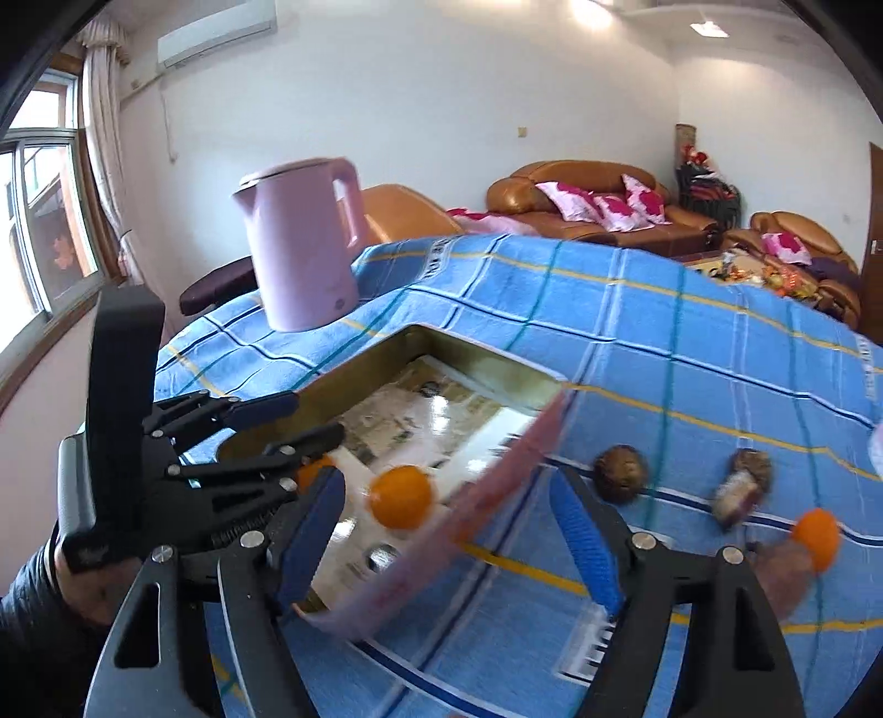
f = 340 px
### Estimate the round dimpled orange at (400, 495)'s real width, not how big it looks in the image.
~1.5 inches

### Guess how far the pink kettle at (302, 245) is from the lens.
~14.0 inches

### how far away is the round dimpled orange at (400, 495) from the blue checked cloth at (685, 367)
~10.8 inches

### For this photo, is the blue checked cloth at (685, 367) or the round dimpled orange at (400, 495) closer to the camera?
The round dimpled orange

